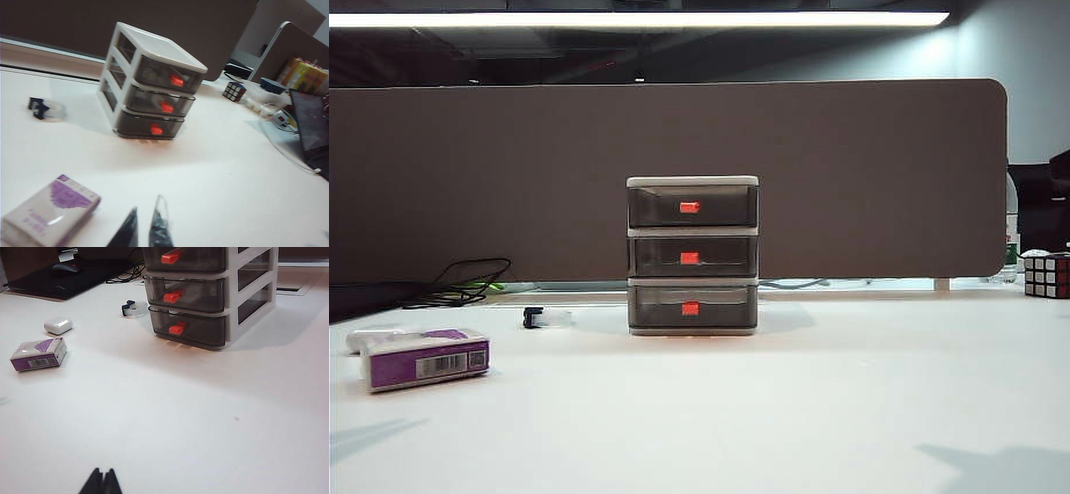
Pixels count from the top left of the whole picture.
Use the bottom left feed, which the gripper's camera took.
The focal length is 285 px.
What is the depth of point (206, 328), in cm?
39.1
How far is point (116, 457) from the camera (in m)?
0.282
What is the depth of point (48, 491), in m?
0.266
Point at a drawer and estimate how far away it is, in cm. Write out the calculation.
Position in the image: (210, 279)
Edges: (183, 308), (184, 279)
Apparent span = √((184 - 183)² + (308 - 279)²) = 29 px
Actual span ≈ 3.8 cm
Depth = focal length · actual span / apparent span = 285 · 3.8 / 29 = 37.3 cm
